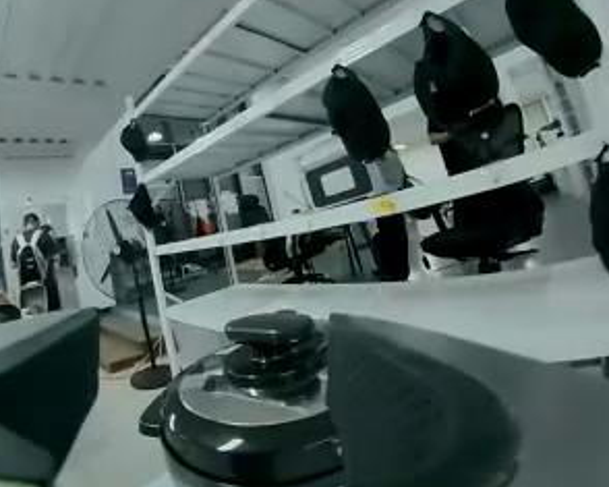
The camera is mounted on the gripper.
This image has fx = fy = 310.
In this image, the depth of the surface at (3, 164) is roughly 120 inches.
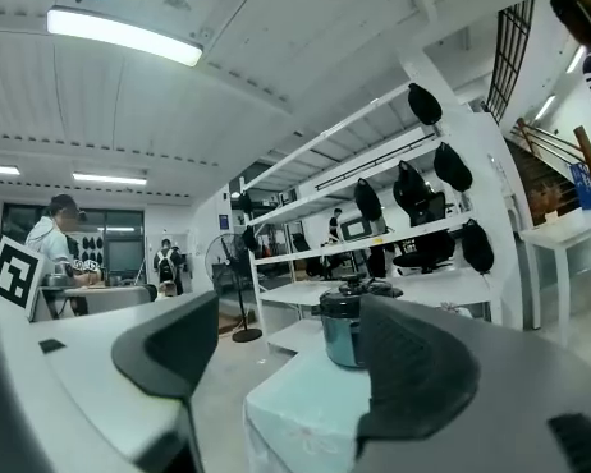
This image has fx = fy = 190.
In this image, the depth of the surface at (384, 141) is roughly 62 inches.
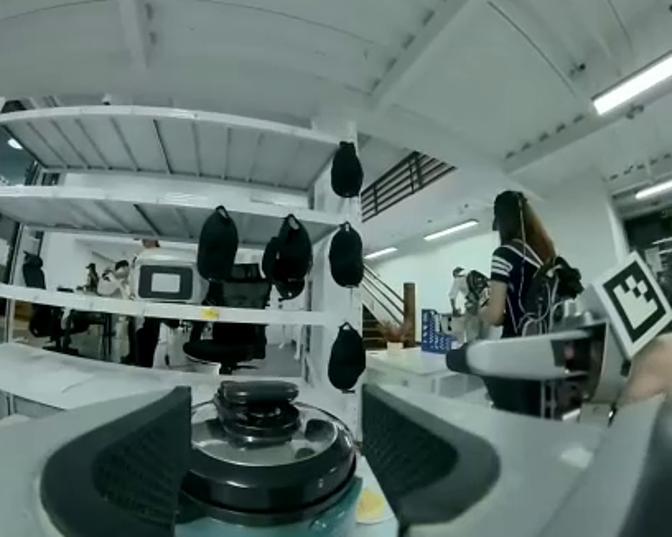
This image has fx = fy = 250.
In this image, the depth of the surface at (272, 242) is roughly 35 inches.
